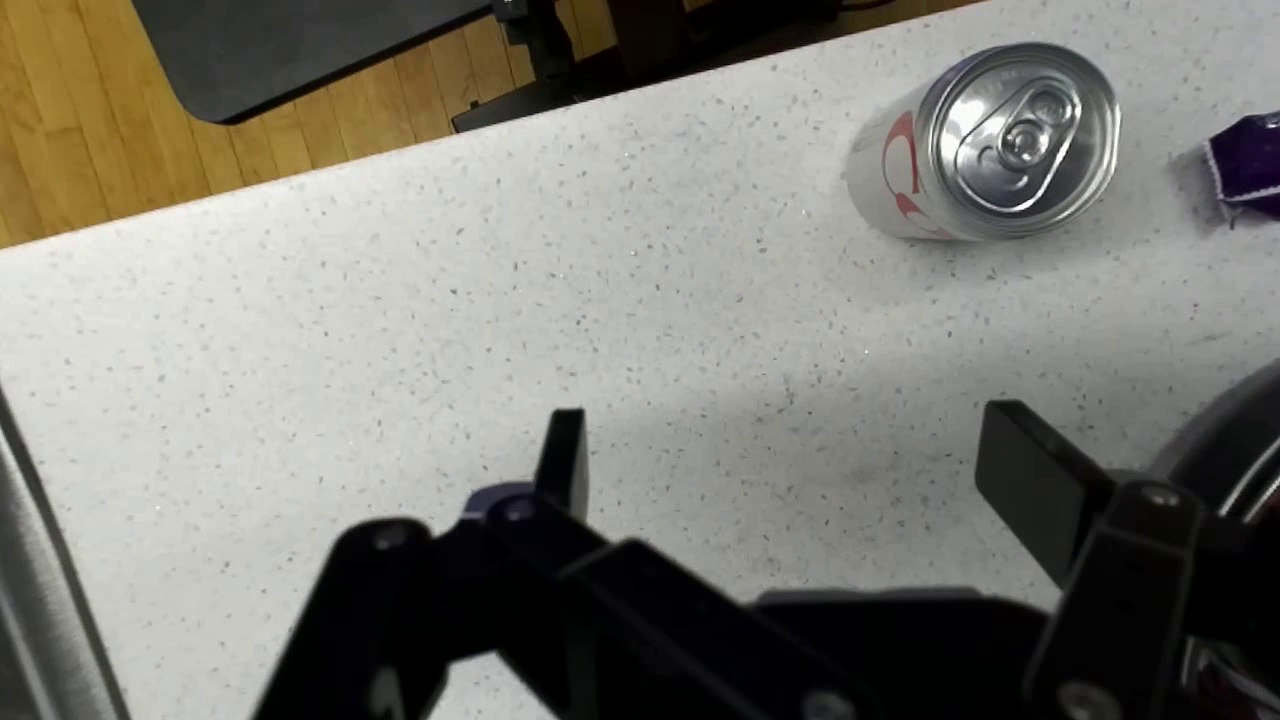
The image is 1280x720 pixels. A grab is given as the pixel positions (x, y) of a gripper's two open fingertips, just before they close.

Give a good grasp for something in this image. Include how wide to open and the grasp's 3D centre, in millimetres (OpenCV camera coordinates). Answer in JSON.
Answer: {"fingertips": [[953, 33], [1001, 268]], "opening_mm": 77, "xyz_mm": [108, -65, 238]}

